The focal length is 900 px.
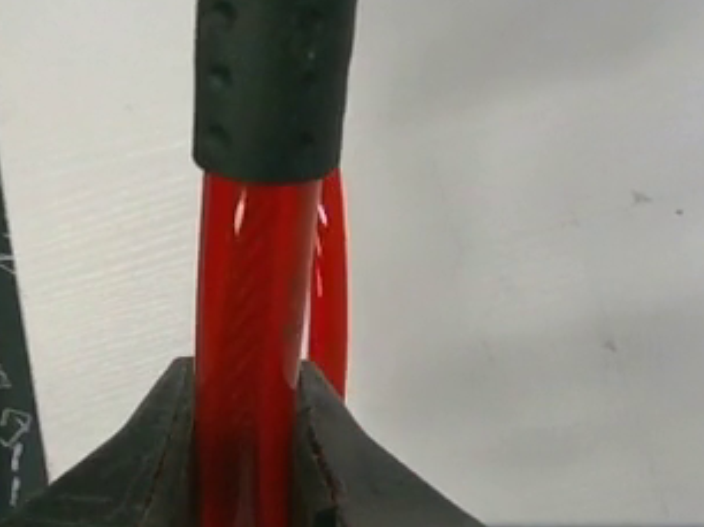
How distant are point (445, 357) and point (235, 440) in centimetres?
26.4

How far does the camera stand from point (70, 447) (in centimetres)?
37.6

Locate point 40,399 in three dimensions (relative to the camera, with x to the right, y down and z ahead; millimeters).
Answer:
(-137, 60, 382)

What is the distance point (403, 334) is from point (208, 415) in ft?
0.871

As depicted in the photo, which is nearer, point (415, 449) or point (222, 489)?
point (222, 489)

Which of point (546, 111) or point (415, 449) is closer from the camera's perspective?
point (415, 449)

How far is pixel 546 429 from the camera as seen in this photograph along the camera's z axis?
0.362 metres

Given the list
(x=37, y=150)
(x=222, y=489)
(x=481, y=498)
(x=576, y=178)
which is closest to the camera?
(x=222, y=489)

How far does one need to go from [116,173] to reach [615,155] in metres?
0.215

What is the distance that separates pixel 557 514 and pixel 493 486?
2.6 centimetres

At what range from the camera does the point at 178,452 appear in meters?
0.104

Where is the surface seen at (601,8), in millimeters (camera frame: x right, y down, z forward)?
(105, -109, 398)

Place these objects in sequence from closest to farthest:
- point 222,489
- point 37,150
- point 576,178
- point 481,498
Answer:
point 222,489
point 481,498
point 576,178
point 37,150

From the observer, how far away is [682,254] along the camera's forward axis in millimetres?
373

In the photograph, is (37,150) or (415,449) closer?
(415,449)

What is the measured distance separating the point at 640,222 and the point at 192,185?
18.8 cm

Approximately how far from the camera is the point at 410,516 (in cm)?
8.5

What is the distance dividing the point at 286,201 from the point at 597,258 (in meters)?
0.297

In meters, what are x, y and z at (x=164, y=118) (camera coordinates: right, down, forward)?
(-0.086, -0.066, 0.405)

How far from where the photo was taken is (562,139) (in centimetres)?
38.6

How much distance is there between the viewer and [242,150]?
9.3 centimetres

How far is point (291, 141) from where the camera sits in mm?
93

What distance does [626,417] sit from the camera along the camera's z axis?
0.361m
